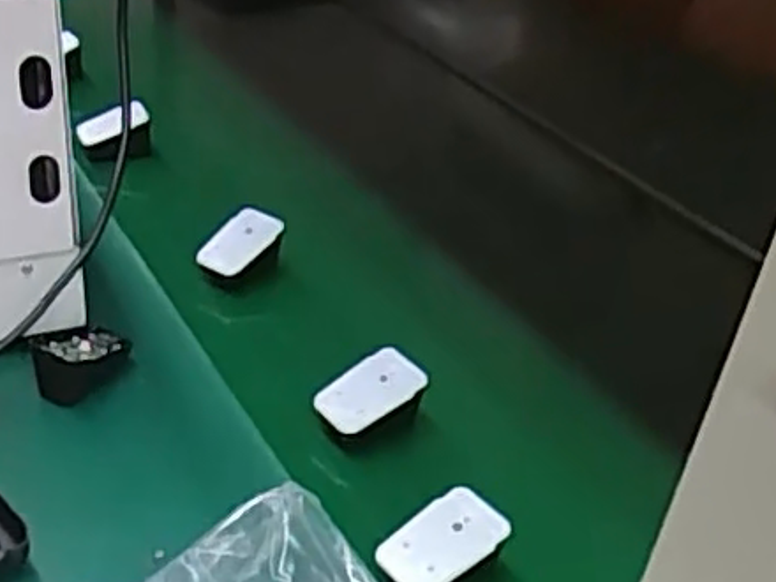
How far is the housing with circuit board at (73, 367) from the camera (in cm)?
72.2
